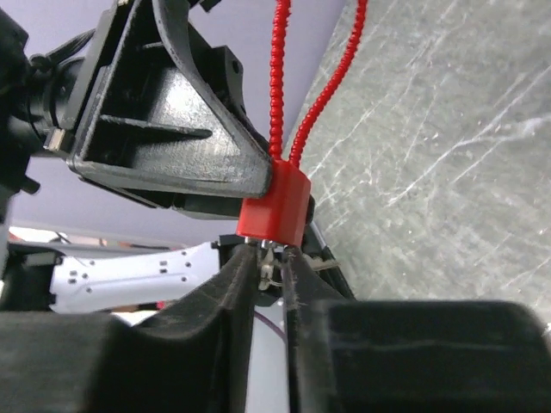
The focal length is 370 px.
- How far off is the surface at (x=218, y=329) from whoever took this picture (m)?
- 0.069m
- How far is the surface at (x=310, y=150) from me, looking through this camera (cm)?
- 61.4cm
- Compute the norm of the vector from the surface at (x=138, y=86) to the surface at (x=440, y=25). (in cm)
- 34.9cm
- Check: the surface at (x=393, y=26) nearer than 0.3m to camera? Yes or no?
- no
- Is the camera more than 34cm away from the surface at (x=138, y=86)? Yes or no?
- no
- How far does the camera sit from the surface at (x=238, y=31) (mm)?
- 589mm
